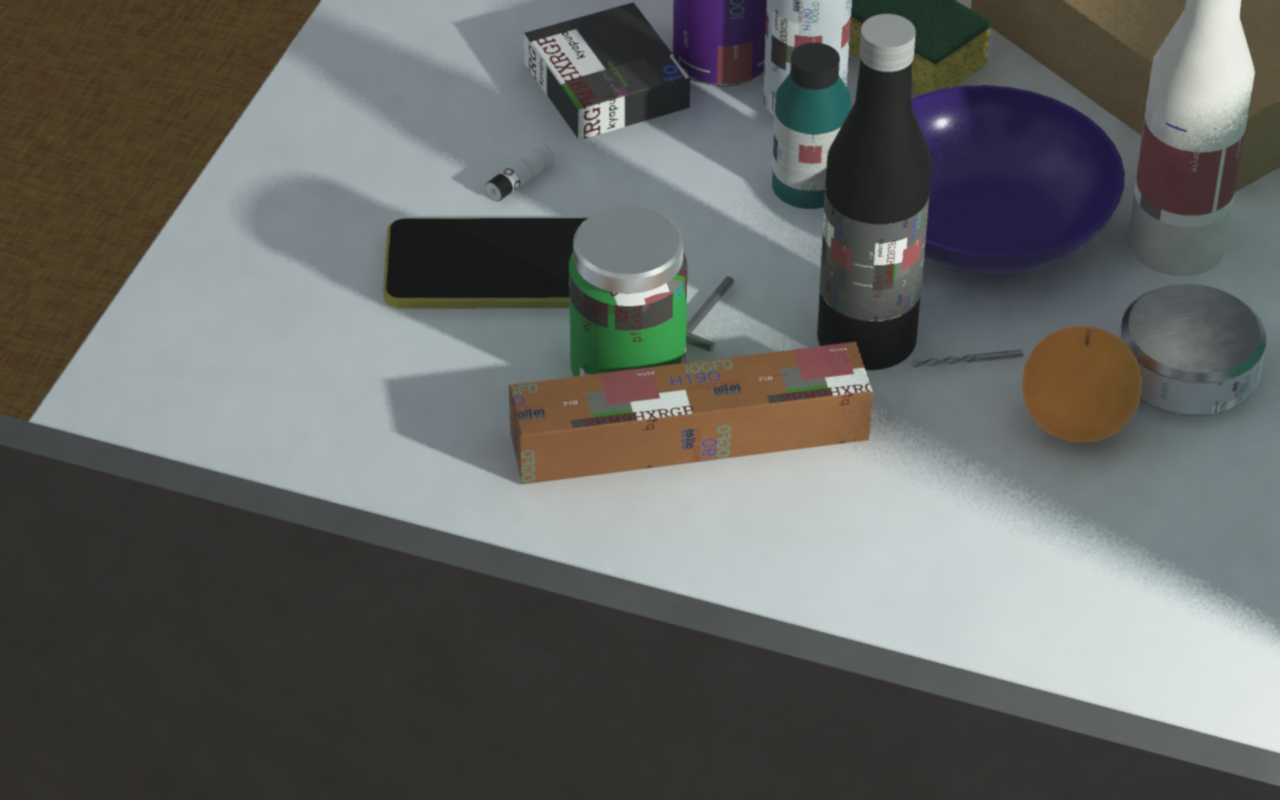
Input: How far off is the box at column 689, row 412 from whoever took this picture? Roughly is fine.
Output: 1.9 m
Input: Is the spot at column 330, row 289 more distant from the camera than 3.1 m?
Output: No
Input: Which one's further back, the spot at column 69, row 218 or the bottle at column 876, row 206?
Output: The spot at column 69, row 218
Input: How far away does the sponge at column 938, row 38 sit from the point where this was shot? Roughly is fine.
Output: 2.2 m
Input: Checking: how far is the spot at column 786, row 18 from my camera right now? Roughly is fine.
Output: 2.1 m
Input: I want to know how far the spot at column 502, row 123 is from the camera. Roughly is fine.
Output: 2.2 m
